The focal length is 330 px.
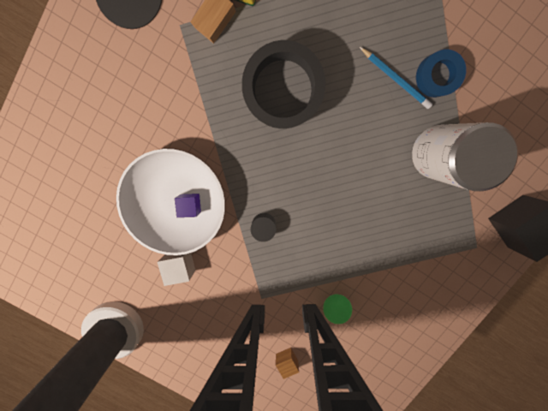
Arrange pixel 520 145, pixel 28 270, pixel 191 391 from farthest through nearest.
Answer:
1. pixel 191 391
2. pixel 28 270
3. pixel 520 145

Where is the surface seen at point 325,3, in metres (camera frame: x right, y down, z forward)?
(0.066, -0.258, 0.421)

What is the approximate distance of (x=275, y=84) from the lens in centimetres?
44.3

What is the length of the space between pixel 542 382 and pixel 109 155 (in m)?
2.105

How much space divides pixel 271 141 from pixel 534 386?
195.1 centimetres

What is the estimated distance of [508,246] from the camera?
1.583ft

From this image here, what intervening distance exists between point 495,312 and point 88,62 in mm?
1788

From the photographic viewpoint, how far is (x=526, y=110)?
17.55 inches

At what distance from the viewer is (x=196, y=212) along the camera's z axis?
45.2 cm

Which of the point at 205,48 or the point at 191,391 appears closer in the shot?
the point at 205,48

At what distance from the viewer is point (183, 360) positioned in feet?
1.767

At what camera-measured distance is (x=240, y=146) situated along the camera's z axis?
462 millimetres

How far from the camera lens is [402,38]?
428mm

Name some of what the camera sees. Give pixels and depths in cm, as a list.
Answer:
- bowl (156, 201): 47.7 cm
- can (467, 155): 35.1 cm
- ball (337, 309): 47.0 cm
- cylinder (263, 227): 45.9 cm
- block (187, 205): 44.8 cm
- pencil (397, 79): 43.1 cm

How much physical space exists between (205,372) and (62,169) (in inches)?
15.23

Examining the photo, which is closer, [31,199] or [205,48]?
[205,48]

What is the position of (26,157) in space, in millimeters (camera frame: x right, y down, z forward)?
(-353, -68, 470)

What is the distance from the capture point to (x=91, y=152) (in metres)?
0.467
